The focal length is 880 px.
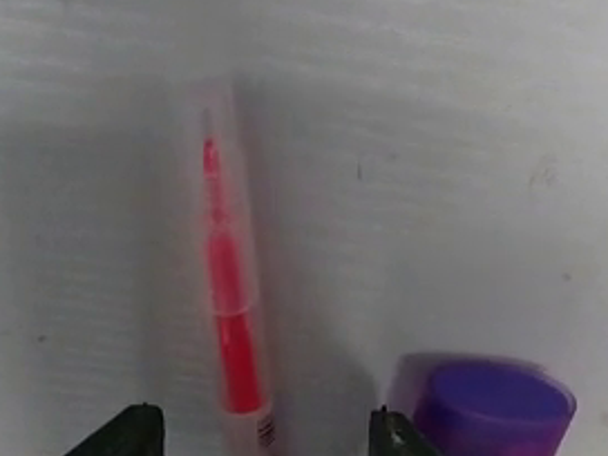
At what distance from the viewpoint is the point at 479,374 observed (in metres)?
0.15

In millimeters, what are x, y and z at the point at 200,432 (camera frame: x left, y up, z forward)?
(19, -37, 154)

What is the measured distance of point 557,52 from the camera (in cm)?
12.8

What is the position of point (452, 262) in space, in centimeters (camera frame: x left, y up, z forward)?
(-2.4, -0.6, 14.3)

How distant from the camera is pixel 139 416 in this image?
134mm

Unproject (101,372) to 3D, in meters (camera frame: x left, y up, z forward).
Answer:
(0.034, -0.024, 0.146)

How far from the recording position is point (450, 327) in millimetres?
148

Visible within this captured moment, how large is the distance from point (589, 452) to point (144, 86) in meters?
0.11

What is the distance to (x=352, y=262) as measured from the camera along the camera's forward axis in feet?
0.46

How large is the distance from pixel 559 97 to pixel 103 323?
0.258 ft

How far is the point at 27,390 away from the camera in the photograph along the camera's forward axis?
0.15 m

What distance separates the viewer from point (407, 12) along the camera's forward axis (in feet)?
0.40

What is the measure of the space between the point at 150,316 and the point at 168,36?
0.04 metres

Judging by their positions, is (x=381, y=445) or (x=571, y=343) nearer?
(x=381, y=445)

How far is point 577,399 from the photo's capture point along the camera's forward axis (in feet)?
0.52

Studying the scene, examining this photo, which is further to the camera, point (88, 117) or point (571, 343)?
point (571, 343)

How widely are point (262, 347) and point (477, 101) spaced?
51 mm

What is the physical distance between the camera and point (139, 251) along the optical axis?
13.6 centimetres

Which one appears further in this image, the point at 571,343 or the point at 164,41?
the point at 571,343
